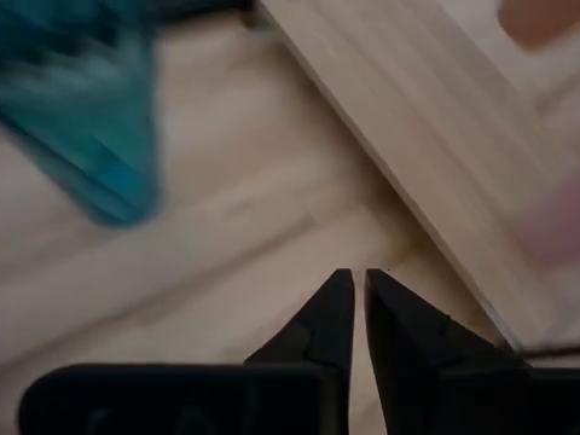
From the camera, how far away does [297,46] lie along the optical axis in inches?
14.15

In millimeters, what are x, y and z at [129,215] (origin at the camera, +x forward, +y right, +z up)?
(293, -115, 1)

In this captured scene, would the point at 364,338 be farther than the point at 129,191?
Yes

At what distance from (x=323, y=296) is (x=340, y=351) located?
0.076 feet

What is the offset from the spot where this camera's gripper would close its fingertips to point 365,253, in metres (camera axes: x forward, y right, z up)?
(0.228, 0.047, -0.011)

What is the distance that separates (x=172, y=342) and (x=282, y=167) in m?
0.170

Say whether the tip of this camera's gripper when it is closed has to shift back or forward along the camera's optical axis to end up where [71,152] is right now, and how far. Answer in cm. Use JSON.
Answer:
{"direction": "forward", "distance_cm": 9.6}

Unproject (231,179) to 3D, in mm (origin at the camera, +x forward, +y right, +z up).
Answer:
(340, -49, 32)

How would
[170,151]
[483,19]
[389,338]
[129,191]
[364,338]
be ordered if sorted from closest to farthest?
1. [389,338]
2. [129,191]
3. [364,338]
4. [170,151]
5. [483,19]

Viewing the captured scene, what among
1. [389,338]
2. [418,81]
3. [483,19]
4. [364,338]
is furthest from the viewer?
[483,19]

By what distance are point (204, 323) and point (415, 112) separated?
259 mm

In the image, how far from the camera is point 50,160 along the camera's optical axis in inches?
8.13

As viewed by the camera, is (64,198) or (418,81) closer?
(64,198)

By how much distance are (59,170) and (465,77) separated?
374mm

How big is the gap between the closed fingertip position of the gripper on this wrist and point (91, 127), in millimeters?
156

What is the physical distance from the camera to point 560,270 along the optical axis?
1.046 ft

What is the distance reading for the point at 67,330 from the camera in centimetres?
27.1

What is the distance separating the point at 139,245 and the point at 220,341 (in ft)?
0.308

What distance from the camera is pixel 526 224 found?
31.7 cm

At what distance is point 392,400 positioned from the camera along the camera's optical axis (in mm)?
77

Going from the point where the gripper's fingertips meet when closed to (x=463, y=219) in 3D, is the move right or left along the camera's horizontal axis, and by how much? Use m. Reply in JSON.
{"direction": "right", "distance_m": 0.127}

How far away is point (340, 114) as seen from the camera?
0.344 metres

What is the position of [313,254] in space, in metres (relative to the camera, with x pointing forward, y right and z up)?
(0.327, 0.020, -0.031)

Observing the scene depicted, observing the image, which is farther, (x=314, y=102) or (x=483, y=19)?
(x=483, y=19)

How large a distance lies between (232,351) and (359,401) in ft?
0.333

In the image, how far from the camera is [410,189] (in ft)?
1.046

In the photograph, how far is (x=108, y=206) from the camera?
0.266 m
